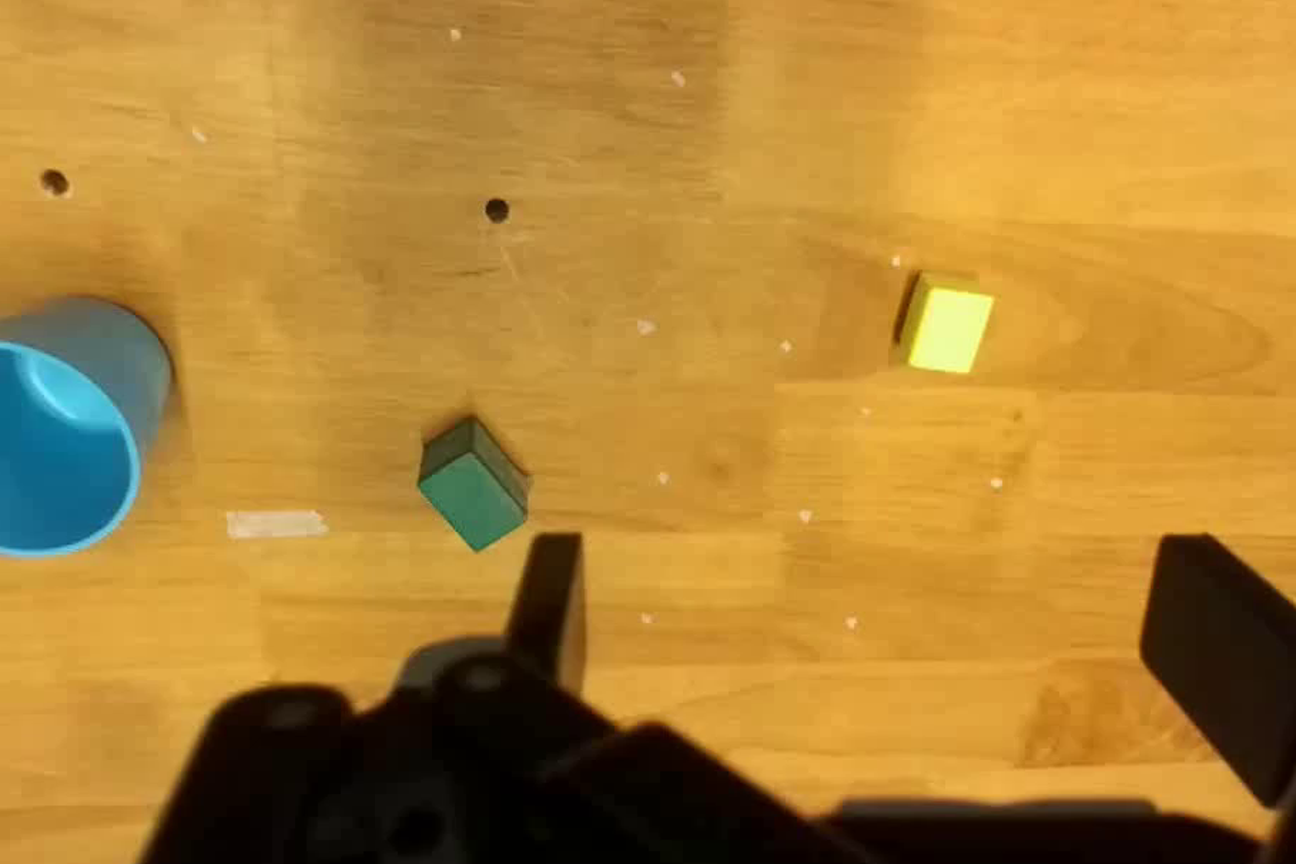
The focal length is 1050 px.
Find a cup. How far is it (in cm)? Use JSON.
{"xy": [14, 435], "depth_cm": 38.7}
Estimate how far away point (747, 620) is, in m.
0.51
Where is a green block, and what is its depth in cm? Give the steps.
Location: (471, 488)
Opposite edges: (435, 435), (511, 532)
Apparent size = sqrt((511 - 435)^2 + (532 - 435)^2) = 123 px
True size ≈ 5.2 cm
Distance = focal length * true size / apparent size = 1050 * 5.2 / 123 = 44.4 cm
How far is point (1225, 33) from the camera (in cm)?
41.4
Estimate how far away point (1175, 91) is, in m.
0.42
